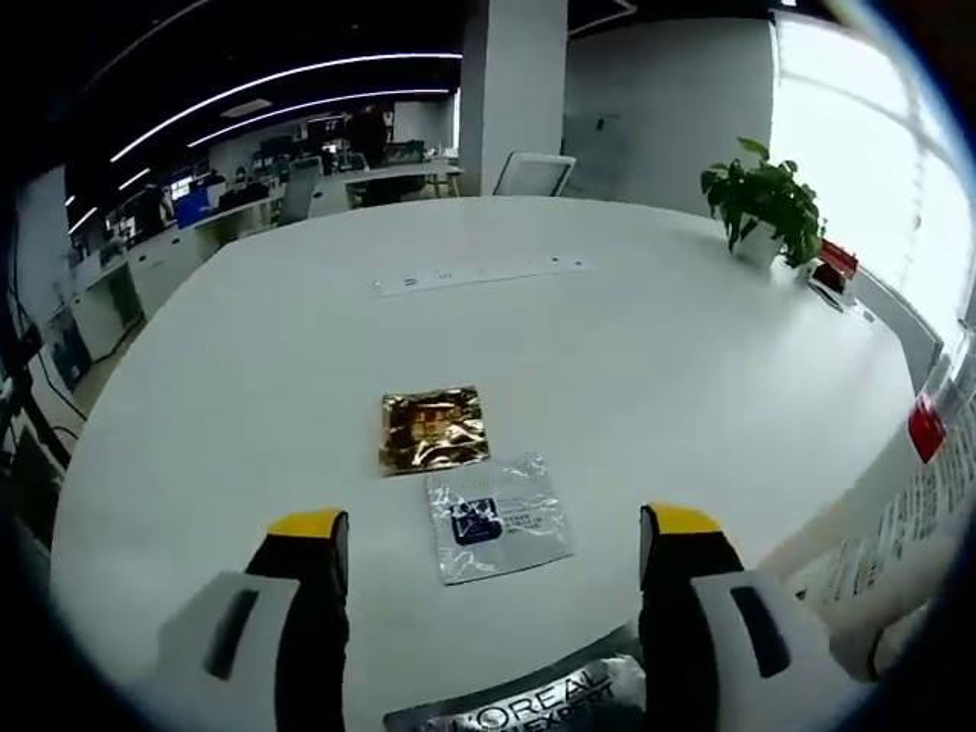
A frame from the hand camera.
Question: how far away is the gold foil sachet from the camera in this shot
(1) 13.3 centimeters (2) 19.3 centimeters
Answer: 2

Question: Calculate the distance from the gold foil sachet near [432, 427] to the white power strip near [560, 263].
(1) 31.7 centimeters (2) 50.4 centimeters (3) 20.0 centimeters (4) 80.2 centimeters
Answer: 1

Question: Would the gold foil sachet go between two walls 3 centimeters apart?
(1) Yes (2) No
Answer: 2

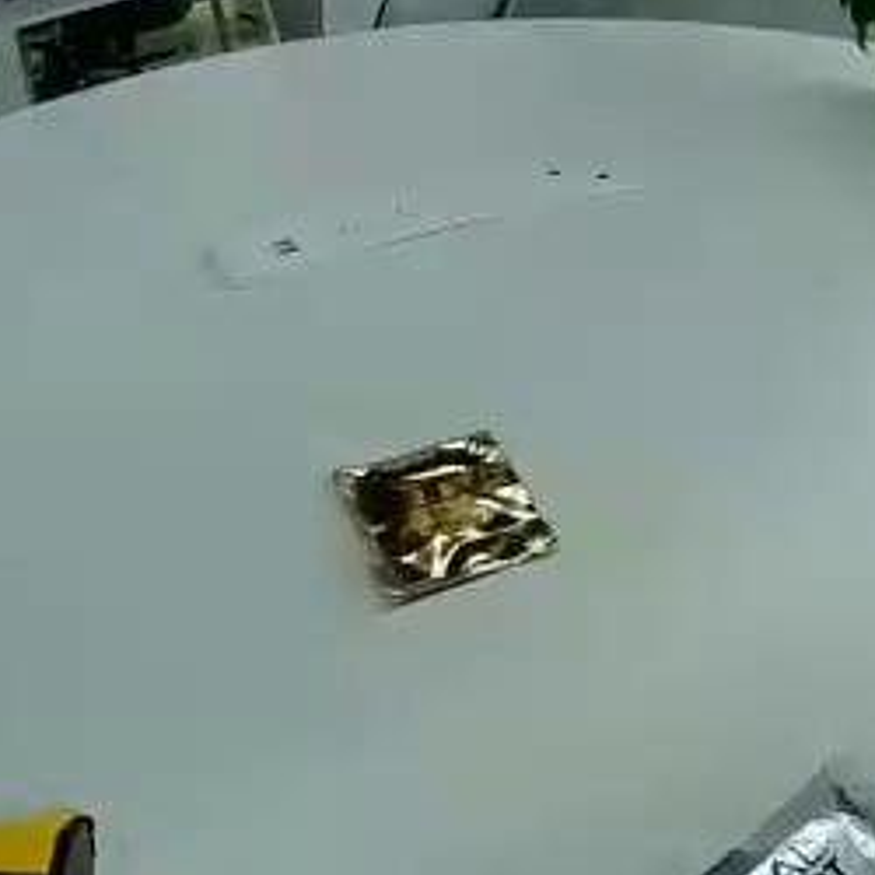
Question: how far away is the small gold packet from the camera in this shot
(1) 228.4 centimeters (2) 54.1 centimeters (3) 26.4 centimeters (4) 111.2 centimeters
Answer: 3

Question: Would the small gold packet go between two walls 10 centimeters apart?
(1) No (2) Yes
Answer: 2

